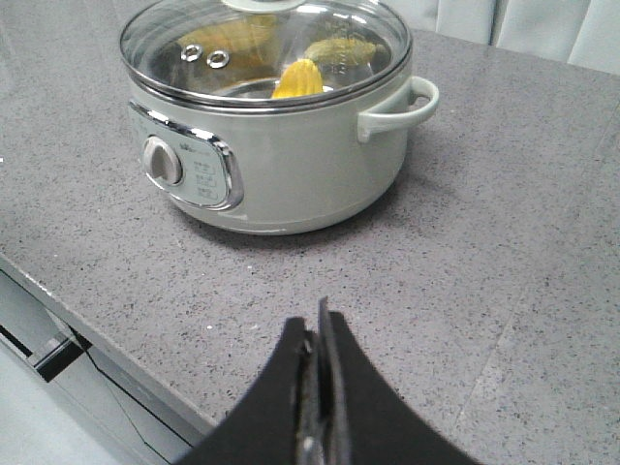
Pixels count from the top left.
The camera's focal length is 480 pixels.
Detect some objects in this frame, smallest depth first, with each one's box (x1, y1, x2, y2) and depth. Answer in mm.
white electric cooking pot: [120, 0, 439, 234]; 319 mm
yellow food piece: [272, 59, 323, 99]; 454 mm

